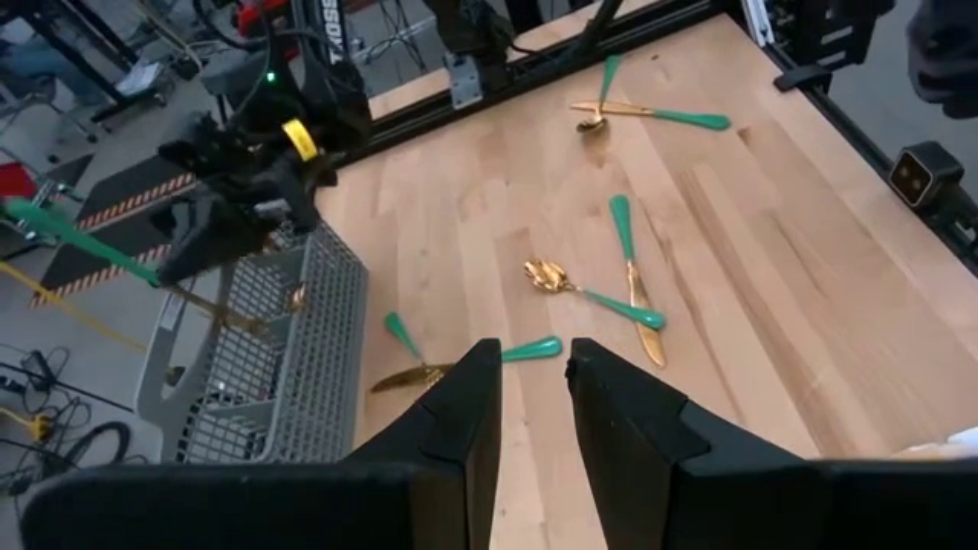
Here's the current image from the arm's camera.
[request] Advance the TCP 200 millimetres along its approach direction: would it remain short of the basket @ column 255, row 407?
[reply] yes
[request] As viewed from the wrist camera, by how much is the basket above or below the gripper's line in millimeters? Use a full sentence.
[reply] The up/down offset of the basket from the tool axis, in the end effector's frame, is 210 millimetres down.
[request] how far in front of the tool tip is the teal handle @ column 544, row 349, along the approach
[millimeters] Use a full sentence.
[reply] In the gripper's forward direction, the gap from the tips to the teal handle @ column 544, row 349 measures 372 millimetres.
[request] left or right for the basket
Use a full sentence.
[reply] Relative to my fingers, the basket is on my left.
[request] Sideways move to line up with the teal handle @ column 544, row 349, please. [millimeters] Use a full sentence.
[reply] To line the gripper up with the teal handle @ column 544, row 349, it needs to move 43 millimetres to the right.
